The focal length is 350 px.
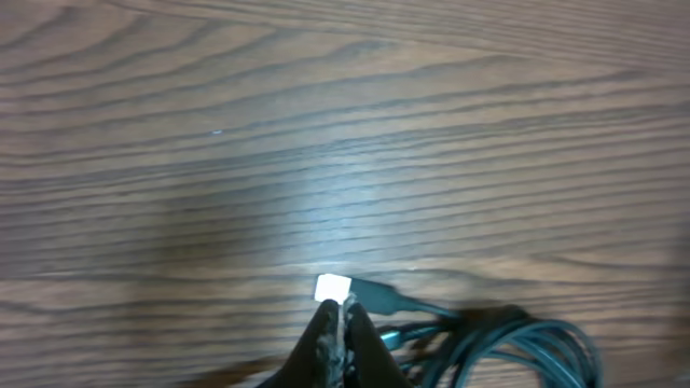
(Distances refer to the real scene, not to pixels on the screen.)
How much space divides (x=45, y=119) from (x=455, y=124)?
0.641 ft

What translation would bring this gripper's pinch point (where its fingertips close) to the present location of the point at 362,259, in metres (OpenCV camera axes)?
(0.009, -0.002, 0.077)

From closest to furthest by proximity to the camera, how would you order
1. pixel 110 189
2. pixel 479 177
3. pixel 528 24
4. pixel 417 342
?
pixel 110 189 → pixel 417 342 → pixel 479 177 → pixel 528 24

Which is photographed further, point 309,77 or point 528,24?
point 528,24

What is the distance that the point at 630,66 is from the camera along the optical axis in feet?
0.76

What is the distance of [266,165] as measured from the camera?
168 mm

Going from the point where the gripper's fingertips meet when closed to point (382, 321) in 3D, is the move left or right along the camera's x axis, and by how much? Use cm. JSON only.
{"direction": "right", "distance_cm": 1.9}

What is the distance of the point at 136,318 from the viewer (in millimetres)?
146

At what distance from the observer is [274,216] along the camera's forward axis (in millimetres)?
165

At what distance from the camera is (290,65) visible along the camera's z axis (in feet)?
0.58

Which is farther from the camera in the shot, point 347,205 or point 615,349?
point 615,349

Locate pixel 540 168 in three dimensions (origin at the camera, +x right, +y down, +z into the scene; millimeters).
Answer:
(114, -15, 204)

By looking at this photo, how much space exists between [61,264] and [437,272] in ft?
0.55

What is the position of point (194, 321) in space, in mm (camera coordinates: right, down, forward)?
(-66, 55, 151)

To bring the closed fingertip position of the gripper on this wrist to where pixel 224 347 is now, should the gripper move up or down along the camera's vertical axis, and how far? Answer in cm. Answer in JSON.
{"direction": "down", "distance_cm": 3.3}

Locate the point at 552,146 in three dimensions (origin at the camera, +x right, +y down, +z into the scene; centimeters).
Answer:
(12.4, -2.9, 20.8)

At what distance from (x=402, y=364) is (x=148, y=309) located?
119mm

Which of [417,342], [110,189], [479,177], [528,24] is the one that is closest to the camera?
[110,189]

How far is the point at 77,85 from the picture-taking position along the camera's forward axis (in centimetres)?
15.4

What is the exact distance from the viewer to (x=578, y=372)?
0.586 feet

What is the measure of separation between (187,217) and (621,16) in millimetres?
301

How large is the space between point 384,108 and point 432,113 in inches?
1.11

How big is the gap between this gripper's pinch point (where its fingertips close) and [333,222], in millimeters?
79

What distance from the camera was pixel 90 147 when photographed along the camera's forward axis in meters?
0.15

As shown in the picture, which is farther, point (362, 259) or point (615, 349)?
point (615, 349)

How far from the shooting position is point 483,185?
0.19 metres

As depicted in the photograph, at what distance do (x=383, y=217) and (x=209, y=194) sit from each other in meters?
0.08
